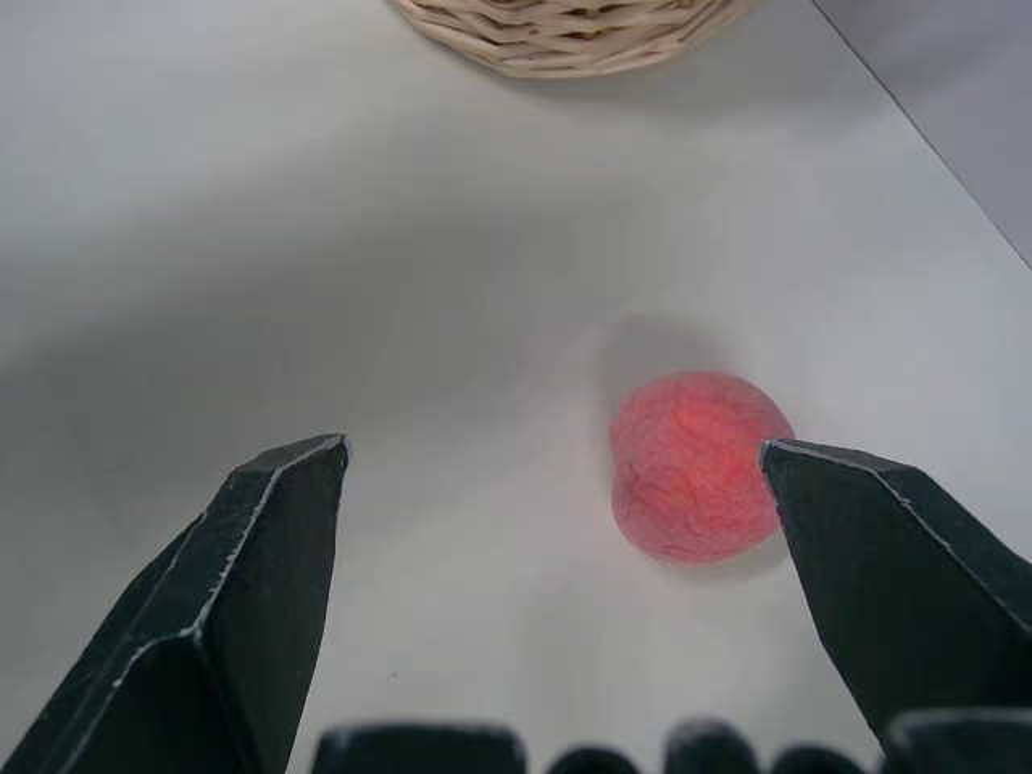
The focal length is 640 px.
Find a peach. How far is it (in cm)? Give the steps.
Location: (694, 465)
Endpoints: (702, 371), (702, 563)
Apparent size = 563 - 371 = 192 px
Real size ≈ 5.5 cm
Depth = focal length · real size / apparent size = 640 · 5.5 / 192 = 18.3 cm
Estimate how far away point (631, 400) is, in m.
0.198
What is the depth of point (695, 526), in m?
0.171
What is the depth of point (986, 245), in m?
0.266
